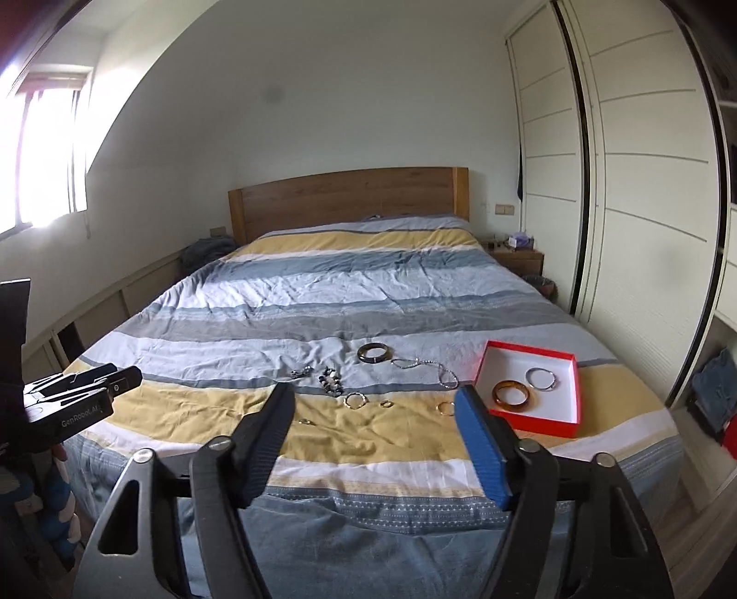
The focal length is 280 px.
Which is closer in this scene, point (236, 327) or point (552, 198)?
point (236, 327)

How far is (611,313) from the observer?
1.10m

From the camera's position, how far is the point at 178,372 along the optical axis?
58.2cm

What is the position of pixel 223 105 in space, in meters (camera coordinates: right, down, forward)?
(-1.261, -1.731, 1.629)

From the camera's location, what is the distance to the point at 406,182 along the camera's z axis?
74.65 inches

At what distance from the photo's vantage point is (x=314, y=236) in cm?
170.3

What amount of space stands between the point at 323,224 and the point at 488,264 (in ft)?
4.21

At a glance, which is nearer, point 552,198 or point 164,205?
point 552,198

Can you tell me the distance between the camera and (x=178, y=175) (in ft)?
5.86

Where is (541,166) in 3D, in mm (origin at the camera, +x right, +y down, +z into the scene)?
(1184, -1043, 1561)

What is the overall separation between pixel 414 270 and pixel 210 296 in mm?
896

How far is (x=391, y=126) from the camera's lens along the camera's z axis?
1.77m

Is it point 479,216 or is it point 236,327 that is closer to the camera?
point 236,327

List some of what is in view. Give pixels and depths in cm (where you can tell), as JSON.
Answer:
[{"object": "amber bangle", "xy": [511, 395]}, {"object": "red-rimmed white cardboard tray", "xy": [569, 387], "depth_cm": 46.1}, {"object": "brown wooden headboard", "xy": [350, 198], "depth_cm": 194.9}, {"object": "striped duvet", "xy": [323, 295], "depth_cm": 101.7}, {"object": "thin silver bangle", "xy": [541, 379]}]

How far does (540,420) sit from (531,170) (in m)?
2.06

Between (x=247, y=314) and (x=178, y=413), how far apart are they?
0.48m

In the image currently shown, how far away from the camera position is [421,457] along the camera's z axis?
38.1 cm

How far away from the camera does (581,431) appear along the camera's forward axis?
361 mm
